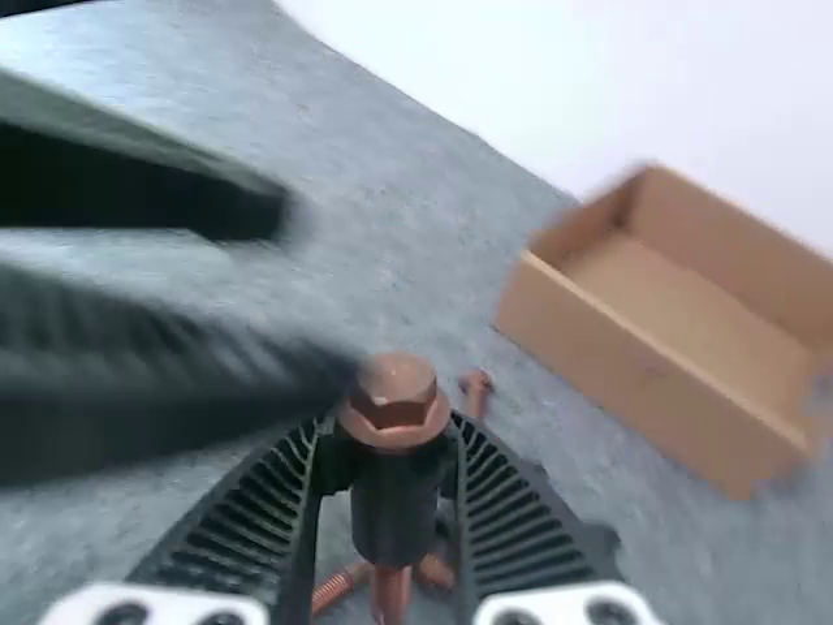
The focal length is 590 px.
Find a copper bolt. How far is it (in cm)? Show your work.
Location: (475, 384)
Edges: (472, 372), (484, 413)
Span in the image = √((484 - 472)² + (413 - 372)²) = 43 px
Real span ≈ 2.6 cm
Distance from the camera = focal length × real span / span in the image = 590 × 2.6 / 43 = 35.7 cm
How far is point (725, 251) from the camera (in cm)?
46.4
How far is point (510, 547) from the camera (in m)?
0.09
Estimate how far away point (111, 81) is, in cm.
50.6
